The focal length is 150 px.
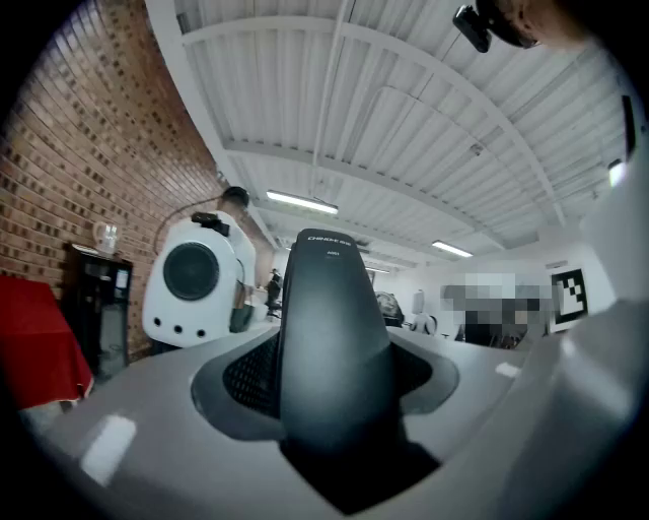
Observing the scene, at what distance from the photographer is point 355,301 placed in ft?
0.326

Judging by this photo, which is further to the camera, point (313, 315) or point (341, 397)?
point (313, 315)

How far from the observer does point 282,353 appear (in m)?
0.073

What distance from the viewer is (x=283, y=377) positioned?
0.065m

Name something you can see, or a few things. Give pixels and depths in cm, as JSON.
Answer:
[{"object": "handset", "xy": [332, 341], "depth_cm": 8.1}]

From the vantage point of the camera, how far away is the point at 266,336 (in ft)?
0.274

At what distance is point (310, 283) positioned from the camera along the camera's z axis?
0.335 feet

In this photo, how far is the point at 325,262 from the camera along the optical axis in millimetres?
113

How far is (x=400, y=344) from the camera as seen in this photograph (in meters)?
0.078

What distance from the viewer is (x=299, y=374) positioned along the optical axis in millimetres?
67

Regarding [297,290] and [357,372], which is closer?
[357,372]

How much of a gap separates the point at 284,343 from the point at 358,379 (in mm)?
45

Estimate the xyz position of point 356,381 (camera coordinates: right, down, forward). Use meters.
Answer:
(0.016, 0.065, 0.067)

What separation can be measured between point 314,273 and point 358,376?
69 mm

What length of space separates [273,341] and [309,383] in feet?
0.115

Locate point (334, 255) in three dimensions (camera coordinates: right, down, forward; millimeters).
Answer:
(7, -2, 118)

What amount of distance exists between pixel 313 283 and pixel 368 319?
4.3 cm

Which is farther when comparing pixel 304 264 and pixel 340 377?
pixel 304 264
